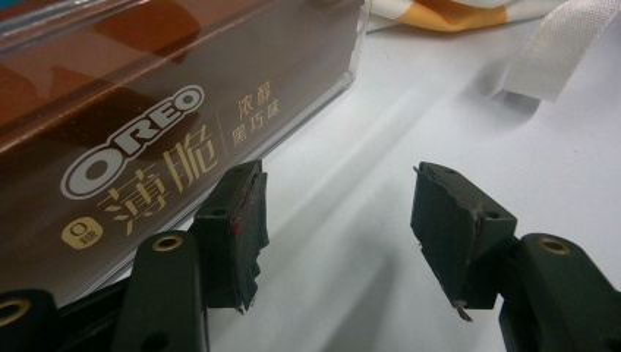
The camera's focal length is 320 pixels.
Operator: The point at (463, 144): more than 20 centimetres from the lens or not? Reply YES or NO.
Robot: NO
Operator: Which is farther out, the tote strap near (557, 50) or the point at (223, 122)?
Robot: The tote strap near (557, 50)
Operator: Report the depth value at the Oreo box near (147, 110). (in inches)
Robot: 3.1 inches
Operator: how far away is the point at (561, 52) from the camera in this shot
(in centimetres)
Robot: 13.6 centimetres
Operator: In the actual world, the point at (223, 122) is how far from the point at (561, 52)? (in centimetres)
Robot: 14.4 centimetres
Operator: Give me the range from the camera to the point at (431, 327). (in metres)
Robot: 0.105 metres
